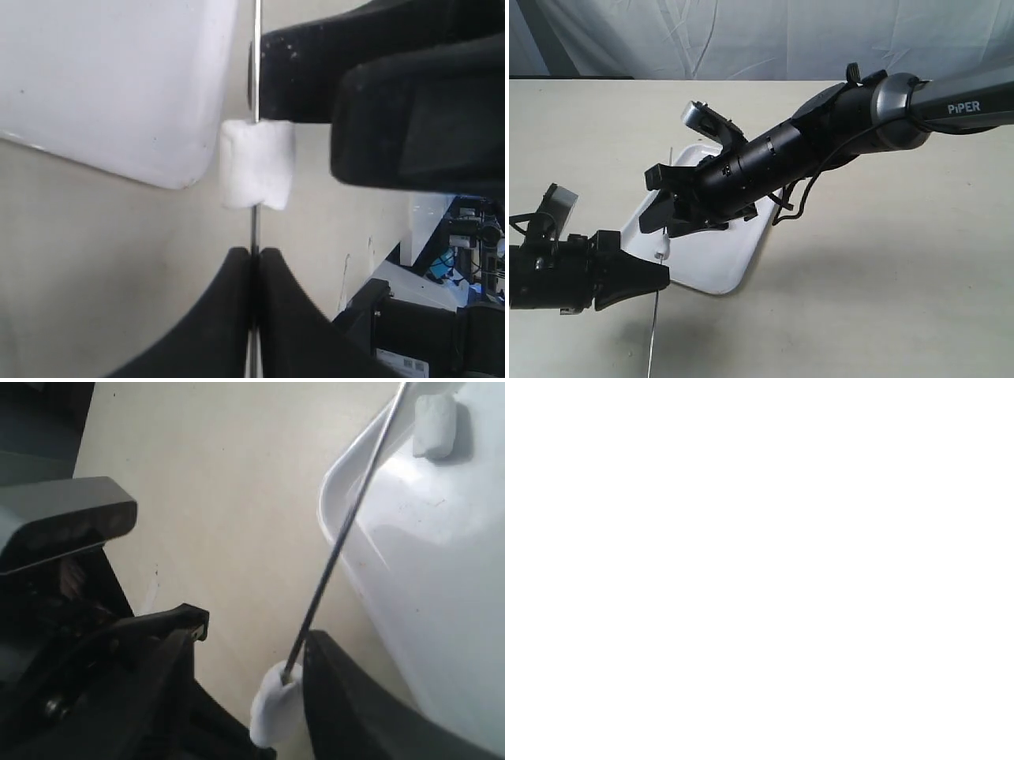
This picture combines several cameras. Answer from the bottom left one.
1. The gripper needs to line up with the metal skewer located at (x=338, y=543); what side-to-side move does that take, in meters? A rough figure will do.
right by 0.05 meters
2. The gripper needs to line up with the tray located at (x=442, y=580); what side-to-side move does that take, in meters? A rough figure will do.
right by 0.09 meters
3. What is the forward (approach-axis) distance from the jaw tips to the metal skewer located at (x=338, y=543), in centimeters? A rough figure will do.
around 11 centimeters
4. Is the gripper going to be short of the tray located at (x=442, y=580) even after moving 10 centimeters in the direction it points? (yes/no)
no
